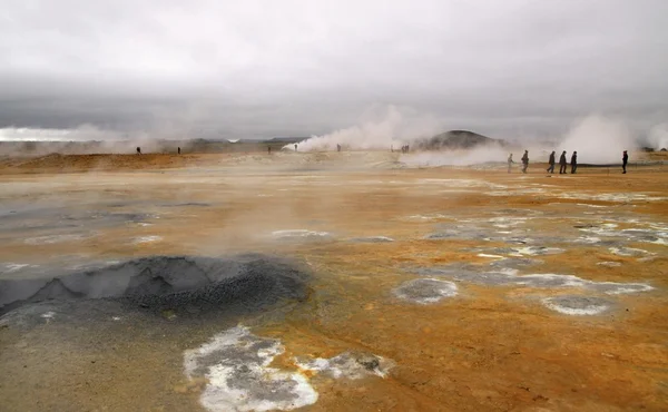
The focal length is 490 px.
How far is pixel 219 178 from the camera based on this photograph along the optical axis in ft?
89.1

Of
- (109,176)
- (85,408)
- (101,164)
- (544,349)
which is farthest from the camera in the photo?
(101,164)

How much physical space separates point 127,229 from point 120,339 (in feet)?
20.1

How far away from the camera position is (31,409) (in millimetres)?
3268

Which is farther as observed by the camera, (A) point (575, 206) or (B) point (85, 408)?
(A) point (575, 206)

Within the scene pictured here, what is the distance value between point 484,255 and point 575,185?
50.9 ft

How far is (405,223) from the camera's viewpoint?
10789mm

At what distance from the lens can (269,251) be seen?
792cm

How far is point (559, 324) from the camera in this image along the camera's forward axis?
15.2ft

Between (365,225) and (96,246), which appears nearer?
(96,246)

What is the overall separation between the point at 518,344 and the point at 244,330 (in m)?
2.46

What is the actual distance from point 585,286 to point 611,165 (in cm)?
3726

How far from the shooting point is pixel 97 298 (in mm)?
5457

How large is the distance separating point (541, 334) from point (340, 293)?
2.20 metres

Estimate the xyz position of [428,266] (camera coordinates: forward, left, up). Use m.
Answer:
(6.84, -1.30, -0.84)

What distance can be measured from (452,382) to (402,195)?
44.9 ft

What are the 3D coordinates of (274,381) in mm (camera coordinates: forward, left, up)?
(3605, 434, -1278)

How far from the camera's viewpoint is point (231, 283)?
20.1 ft

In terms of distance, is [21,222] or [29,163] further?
[29,163]

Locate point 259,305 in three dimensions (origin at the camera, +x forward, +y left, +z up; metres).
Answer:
(5.37, 0.80, -1.08)

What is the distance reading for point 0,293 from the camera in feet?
19.8

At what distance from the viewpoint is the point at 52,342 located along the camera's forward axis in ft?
14.1

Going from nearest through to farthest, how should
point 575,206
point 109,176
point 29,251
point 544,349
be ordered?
point 544,349
point 29,251
point 575,206
point 109,176
